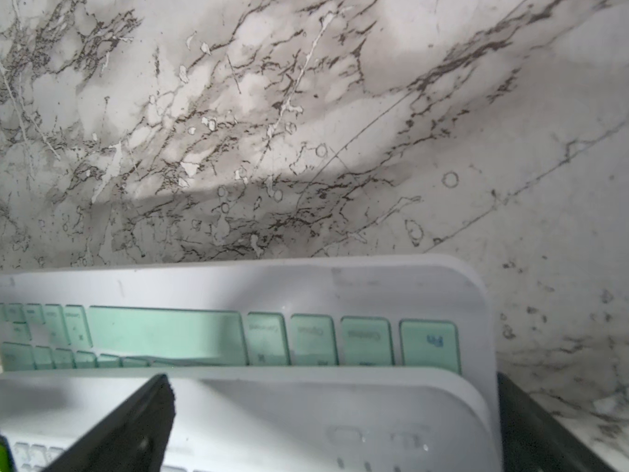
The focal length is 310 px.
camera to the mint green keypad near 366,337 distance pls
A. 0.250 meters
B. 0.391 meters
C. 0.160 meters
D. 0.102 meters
D
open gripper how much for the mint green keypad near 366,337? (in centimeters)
1.6 centimeters
